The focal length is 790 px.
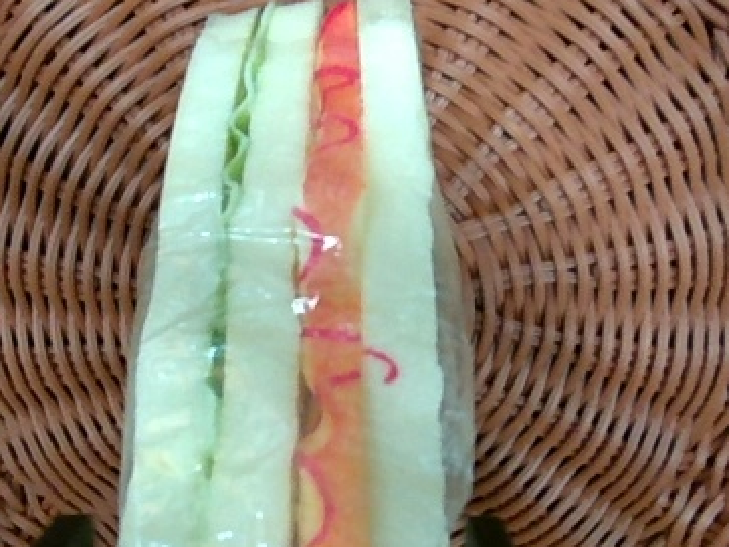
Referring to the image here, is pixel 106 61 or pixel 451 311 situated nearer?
pixel 451 311

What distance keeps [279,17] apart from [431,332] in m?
0.080

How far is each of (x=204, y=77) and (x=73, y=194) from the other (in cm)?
6.1

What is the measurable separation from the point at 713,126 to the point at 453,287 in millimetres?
93

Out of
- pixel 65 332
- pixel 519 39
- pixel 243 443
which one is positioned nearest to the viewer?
pixel 243 443

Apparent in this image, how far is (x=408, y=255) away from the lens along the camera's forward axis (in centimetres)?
13.3

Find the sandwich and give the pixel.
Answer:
(291, 402)

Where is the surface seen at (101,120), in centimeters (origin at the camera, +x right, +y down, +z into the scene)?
(-6.6, -3.8, 19.5)

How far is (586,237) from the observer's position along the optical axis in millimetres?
194

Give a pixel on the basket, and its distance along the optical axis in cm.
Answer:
[701,200], 19.2 cm

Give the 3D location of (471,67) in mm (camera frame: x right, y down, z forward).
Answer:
(25, -49, 189)

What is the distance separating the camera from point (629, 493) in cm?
21.0

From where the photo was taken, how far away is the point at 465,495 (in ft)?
0.396

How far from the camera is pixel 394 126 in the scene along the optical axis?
14.5 centimetres

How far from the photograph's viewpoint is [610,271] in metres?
0.195

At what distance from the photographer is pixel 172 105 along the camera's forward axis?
191 mm

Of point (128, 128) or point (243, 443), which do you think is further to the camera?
point (128, 128)

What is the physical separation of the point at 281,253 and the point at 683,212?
110 mm

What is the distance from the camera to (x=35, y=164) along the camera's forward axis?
0.646 ft
